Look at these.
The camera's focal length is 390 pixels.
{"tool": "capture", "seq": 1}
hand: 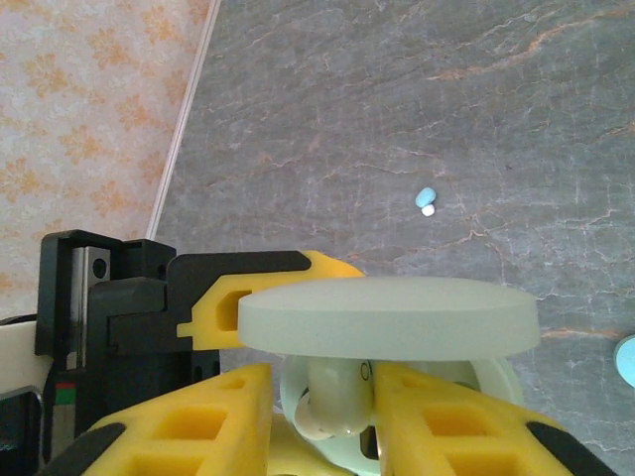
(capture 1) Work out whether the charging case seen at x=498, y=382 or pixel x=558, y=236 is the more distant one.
Pixel x=558, y=236.
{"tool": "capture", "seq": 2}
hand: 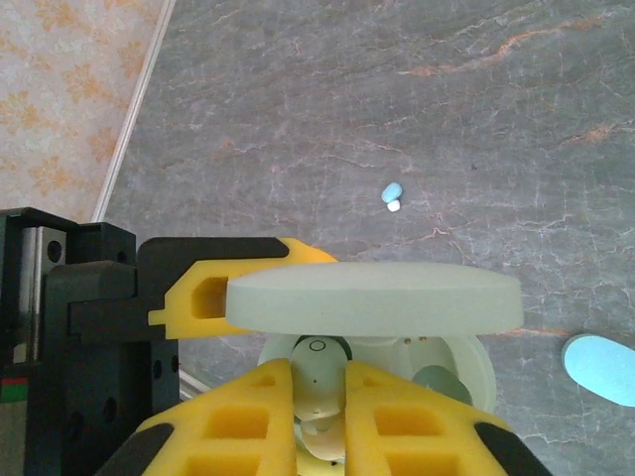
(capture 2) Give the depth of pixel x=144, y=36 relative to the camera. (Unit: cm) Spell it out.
Sixty-two centimetres.
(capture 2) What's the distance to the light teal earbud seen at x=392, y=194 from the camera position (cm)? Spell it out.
Thirty-seven centimetres.
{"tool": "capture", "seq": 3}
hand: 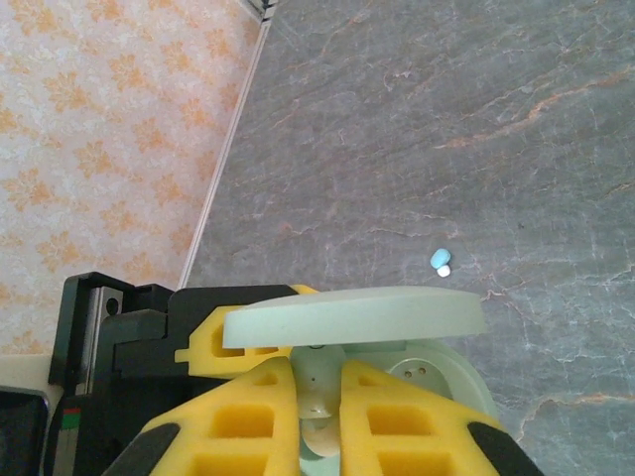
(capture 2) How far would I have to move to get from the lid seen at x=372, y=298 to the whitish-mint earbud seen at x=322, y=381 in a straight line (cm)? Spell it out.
Three centimetres.
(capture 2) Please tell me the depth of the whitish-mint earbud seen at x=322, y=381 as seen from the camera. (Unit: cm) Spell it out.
Nine centimetres.
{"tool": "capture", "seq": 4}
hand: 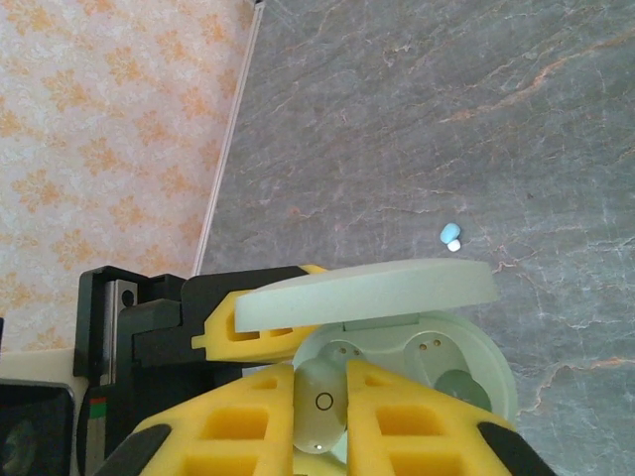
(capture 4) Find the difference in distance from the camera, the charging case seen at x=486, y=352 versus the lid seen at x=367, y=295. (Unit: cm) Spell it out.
Two centimetres.
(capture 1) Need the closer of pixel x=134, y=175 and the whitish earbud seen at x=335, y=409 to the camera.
The whitish earbud seen at x=335, y=409.
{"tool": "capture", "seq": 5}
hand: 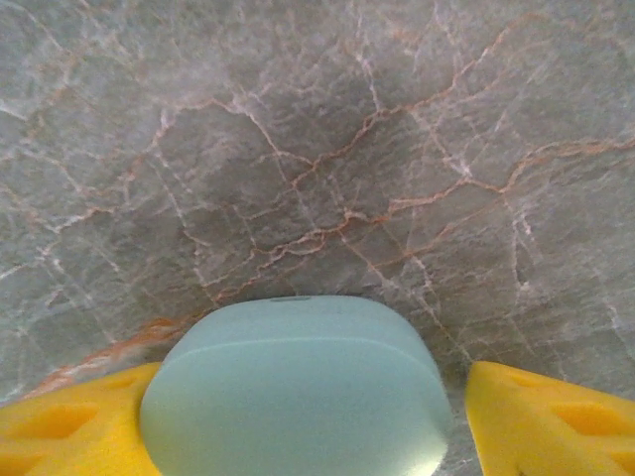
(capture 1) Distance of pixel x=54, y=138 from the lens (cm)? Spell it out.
Fifty-three centimetres.
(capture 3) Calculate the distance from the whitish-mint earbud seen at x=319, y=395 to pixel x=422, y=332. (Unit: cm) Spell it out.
Three centimetres.
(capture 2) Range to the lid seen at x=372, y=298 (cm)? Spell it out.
Seven centimetres.
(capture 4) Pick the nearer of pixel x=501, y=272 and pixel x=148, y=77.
Pixel x=501, y=272.
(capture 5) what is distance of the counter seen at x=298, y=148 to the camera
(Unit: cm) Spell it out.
Eight centimetres.
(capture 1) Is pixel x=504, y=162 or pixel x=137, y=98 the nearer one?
Pixel x=504, y=162.
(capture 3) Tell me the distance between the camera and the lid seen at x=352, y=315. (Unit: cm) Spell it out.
Seven centimetres.
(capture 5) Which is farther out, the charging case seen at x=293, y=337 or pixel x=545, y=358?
Pixel x=545, y=358.
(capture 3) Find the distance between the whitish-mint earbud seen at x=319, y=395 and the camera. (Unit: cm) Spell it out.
Nine centimetres.
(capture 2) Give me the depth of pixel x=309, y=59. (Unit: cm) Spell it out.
Forty-four centimetres.
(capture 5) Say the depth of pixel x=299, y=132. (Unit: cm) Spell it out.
Eight centimetres.
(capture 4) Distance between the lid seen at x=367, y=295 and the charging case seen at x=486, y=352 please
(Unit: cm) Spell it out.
Four centimetres.
